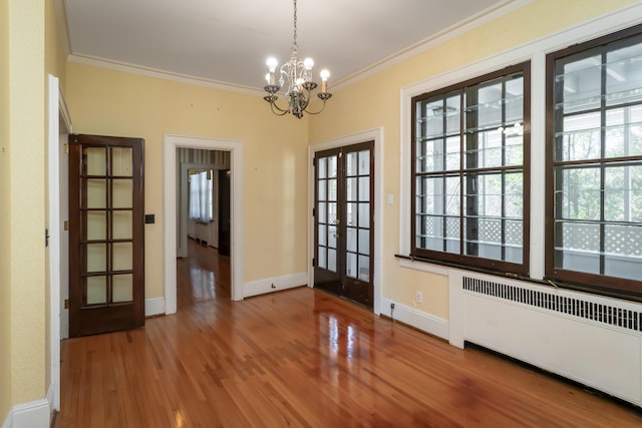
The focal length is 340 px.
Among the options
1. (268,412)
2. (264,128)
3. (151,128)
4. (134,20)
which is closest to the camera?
(268,412)

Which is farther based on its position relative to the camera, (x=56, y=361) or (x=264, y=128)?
(x=264, y=128)

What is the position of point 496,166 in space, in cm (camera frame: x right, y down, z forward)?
(152, -41, 298)

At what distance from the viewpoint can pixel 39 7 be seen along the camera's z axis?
2027 mm

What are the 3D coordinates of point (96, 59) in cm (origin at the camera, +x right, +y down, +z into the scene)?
(-245, -169, 376)

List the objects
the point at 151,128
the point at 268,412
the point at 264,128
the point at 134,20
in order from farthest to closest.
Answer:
the point at 264,128, the point at 151,128, the point at 134,20, the point at 268,412

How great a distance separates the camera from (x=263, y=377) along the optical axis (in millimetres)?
2678

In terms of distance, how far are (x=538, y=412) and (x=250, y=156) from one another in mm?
4136

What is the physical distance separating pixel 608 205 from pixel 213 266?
6.42 m

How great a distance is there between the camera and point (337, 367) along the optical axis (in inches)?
112

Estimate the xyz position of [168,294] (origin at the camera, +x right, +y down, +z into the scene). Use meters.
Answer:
(-1.86, 0.98, 4.18)

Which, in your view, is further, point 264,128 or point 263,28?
point 264,128

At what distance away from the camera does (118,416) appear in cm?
219

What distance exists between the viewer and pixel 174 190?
13.9ft

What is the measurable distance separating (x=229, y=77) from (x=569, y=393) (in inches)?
183

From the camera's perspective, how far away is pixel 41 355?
6.73 ft

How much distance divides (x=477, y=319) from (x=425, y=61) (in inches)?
101

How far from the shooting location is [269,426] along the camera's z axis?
6.87ft

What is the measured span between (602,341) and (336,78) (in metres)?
3.85

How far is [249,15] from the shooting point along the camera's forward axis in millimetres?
2949

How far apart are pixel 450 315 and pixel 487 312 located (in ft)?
1.20

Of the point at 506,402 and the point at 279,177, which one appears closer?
the point at 506,402

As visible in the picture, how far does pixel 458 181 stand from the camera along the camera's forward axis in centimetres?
328
